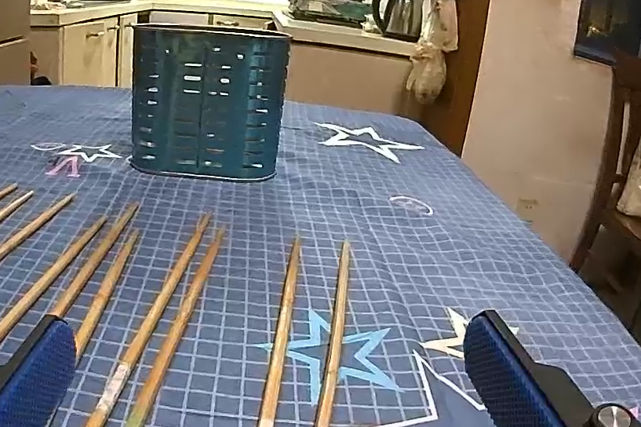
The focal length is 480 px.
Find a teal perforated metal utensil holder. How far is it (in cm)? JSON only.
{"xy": [209, 104], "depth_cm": 43.7}
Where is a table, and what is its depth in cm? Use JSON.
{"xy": [466, 206], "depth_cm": 45.9}
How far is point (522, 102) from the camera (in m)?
1.38
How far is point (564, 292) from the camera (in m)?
0.31
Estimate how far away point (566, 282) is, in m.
0.33
